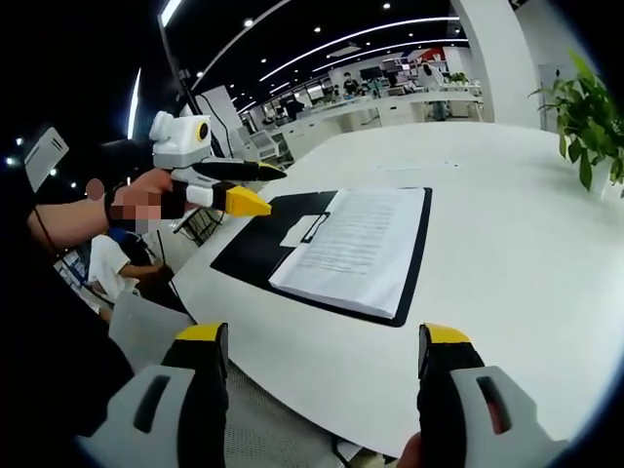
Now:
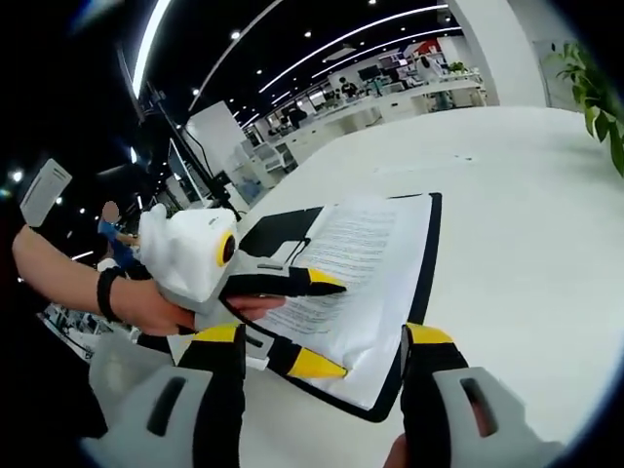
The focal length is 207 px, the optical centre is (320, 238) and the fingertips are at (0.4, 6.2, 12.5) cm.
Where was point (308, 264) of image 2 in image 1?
[326, 236]
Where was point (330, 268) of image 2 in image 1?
[342, 242]
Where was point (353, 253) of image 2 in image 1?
[361, 231]
